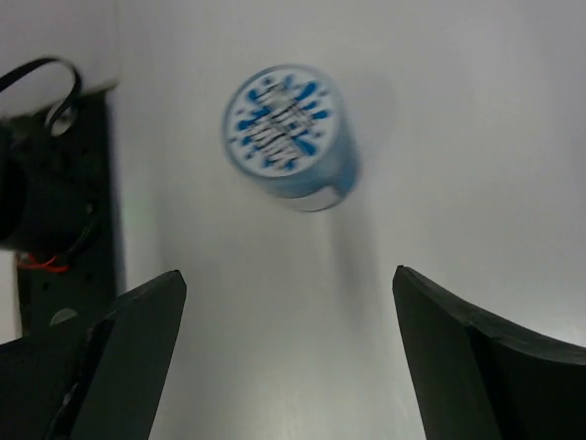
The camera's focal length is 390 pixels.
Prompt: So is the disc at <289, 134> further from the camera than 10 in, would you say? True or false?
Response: false

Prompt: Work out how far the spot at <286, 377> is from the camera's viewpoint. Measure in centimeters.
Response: 24 cm

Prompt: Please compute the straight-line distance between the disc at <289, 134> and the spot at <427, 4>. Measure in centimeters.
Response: 15 cm

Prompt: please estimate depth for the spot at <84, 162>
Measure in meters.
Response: 0.31 m

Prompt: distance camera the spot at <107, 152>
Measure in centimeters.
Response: 31 cm

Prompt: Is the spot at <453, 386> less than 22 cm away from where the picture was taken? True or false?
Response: true

